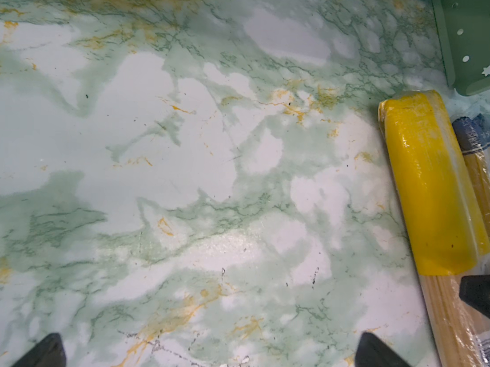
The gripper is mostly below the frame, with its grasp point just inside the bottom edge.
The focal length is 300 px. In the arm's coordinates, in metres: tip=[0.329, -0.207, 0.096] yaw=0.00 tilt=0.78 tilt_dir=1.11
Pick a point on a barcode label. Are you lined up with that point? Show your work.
Barcode label: at (488, 343)
Spot straight below the gripper: (145, 304)
Offset right in the picture ≈ 0.263 m
Offset up in the picture ≈ -0.042 m
Picture right, in the arm's axes = (cos(yaw), sin(yaw)) = (cos(0.00), sin(0.00)) = (1.000, 0.000)
Picture up, in the arm's axes = (-sin(yaw), cos(yaw)) = (0.000, 1.000)
Move = offset right × picture right + offset up × picture up = 0.263 × (1.000, 0.000) + (-0.042) × (0.000, 1.000) = (0.263, -0.042) m
Target = tip + move = (0.329, -0.207) + (0.263, -0.042) = (0.592, -0.249) m
Distance to move = √(0.263² + (-0.042)²) = 0.266 m
Lined up (within 0.02 m)? 0.266 ≥ 0.02, so no
